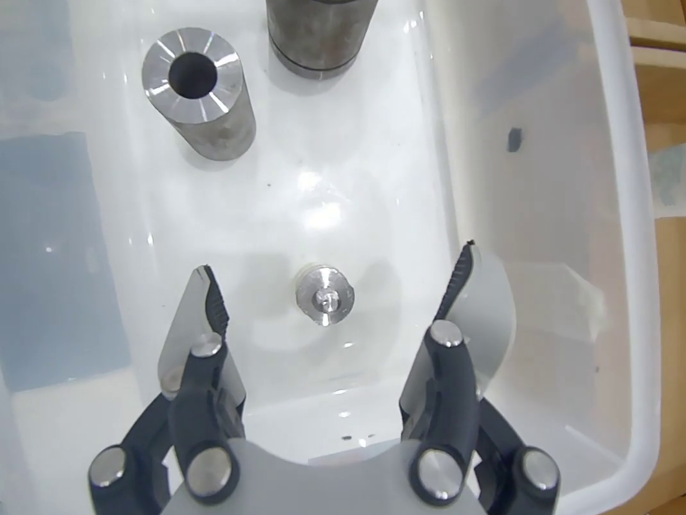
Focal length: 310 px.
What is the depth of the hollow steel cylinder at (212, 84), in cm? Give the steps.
Actual size ≈ 3.6 cm
Edge pixels: (171, 124), (239, 59)
Apparent size = sqrt((239 - 171)^2 + (124 - 59)^2) = 94 px
Depth = focal length * actual size / apparent size = 310 * 3.6 / 94 = 11.9 cm
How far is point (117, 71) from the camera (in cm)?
15.5
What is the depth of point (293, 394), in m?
0.177
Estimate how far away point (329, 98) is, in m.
0.171
